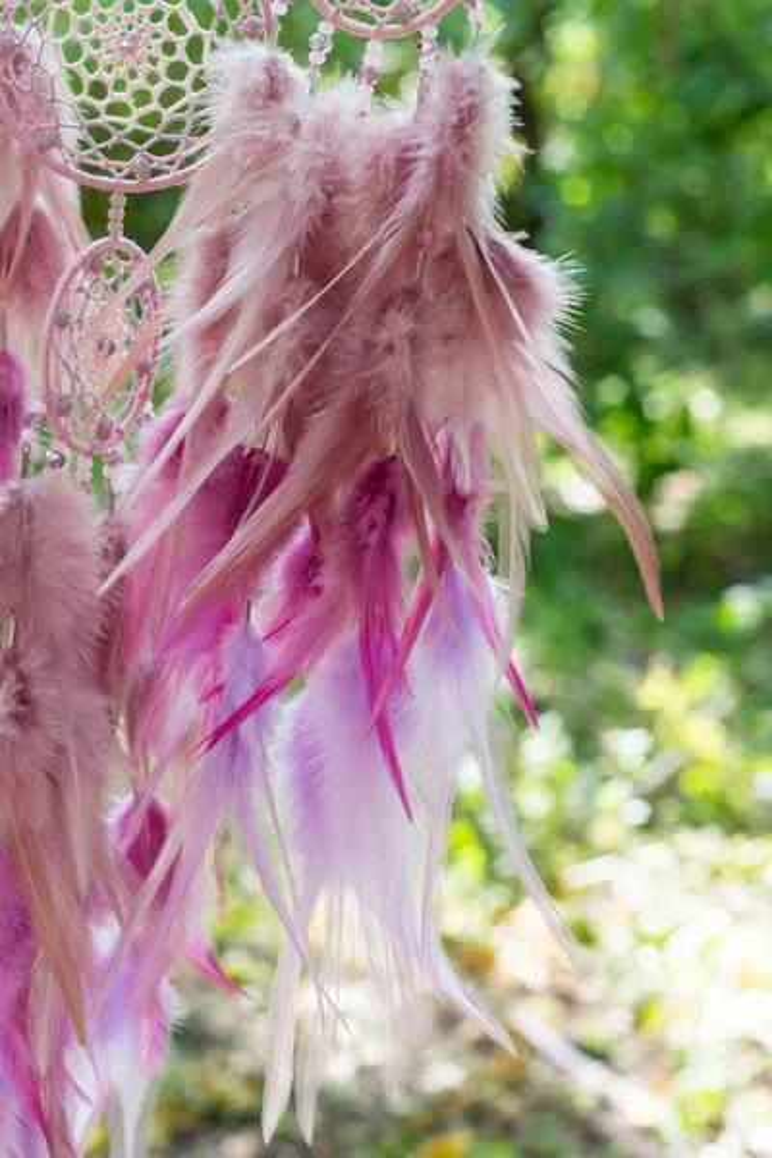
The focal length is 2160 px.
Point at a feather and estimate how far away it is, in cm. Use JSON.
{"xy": [350, 871], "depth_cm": 56.8}
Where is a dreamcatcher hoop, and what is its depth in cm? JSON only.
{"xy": [99, 350], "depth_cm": 61.2}
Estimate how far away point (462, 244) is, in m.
0.527
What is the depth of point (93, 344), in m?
0.609
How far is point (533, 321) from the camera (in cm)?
53.7
